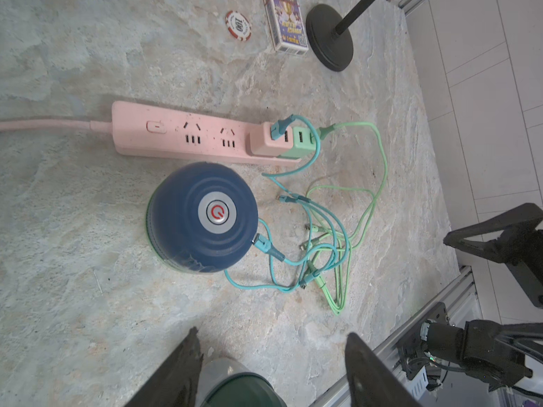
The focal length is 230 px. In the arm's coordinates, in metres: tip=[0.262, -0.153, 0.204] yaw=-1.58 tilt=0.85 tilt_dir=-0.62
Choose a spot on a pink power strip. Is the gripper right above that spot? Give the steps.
Pink power strip: at (151, 131)
Spot straight below the gripper: (176, 289)
Offset right in the image ~ -0.039 m
Offset up in the image ~ 0.148 m
Image right, in the arm's axes = (cos(yaw), sin(yaw)) = (cos(-1.58), sin(-1.58)) = (-0.009, -1.000)
Image up, in the arm's axes = (-sin(yaw), cos(yaw)) = (1.000, -0.009)
Move = offset right * image right + offset up * image up = -0.039 * (-0.009, -1.000) + 0.148 * (1.000, -0.009) = (0.148, 0.038) m
New position = tip + move = (0.262, -0.153) + (0.148, 0.038) = (0.410, -0.115) m
Distance to move = sqrt(0.148**2 + 0.038**2) = 0.153 m
Lined up (within 0.02 m)? 0.153 >= 0.02, so no
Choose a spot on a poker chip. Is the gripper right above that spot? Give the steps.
Poker chip: at (238, 24)
Spot straight below the gripper: (176, 289)
Offset right in the image ~ 0.057 m
Offset up in the image ~ 0.341 m
Image right, in the arm's axes = (cos(yaw), sin(yaw)) = (cos(-1.58), sin(-1.58)) = (-0.009, -1.000)
Image up, in the arm's axes = (-sin(yaw), cos(yaw)) = (1.000, -0.009)
Move = offset right * image right + offset up * image up = 0.057 * (-0.009, -1.000) + 0.341 * (1.000, -0.009) = (0.340, -0.060) m
New position = tip + move = (0.262, -0.153) + (0.340, -0.060) = (0.602, -0.213) m
Distance to move = sqrt(0.340**2 + (-0.060)**2) = 0.345 m
Lined up (within 0.02 m)? 0.345 >= 0.02, so no
